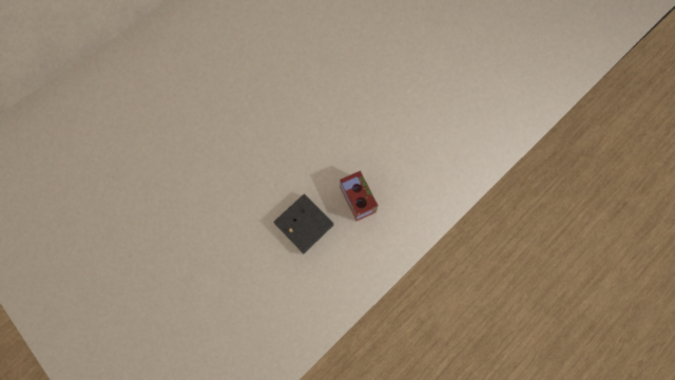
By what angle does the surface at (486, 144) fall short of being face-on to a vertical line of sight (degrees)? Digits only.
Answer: 0
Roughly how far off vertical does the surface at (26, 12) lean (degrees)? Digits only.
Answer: 0
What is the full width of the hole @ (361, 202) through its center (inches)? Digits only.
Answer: 1
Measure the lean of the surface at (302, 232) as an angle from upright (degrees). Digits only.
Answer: 90
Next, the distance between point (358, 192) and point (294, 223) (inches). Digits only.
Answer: 5
